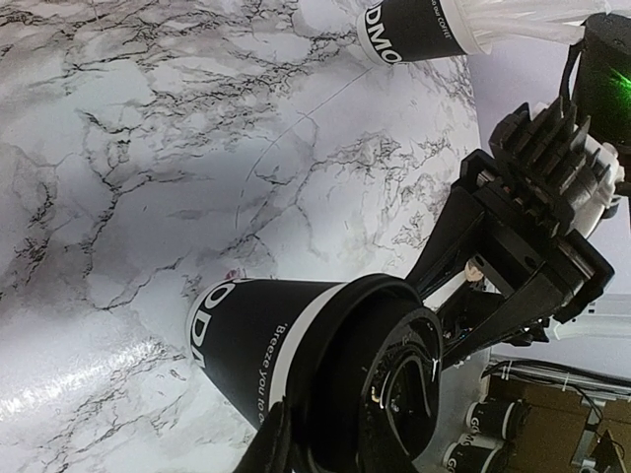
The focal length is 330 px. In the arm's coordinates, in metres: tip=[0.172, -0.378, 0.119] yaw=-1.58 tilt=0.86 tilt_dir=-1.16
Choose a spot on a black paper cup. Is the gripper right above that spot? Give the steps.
Black paper cup: at (397, 30)
Where the gripper would land: (325, 416)
Error right in the picture ≈ 0.167 m
Error up in the picture ≈ 0.214 m
Picture right, in the arm's axes = (cos(yaw), sin(yaw)) = (cos(-1.58), sin(-1.58)) = (-0.009, -1.000)
Picture up, in the arm's axes = (-sin(yaw), cos(yaw)) = (1.000, -0.009)
Move = error right × picture right + error up × picture up = 0.167 × (-0.009, -1.000) + 0.214 × (1.000, -0.009) = (0.212, -0.169) m
Target = tip + move = (0.172, -0.378) + (0.212, -0.169) = (0.384, -0.547) m
Length of the move = √(0.212² + (-0.169)²) = 0.271 m
Lined up (within 0.02 m)? 0.271 ≥ 0.02, so no
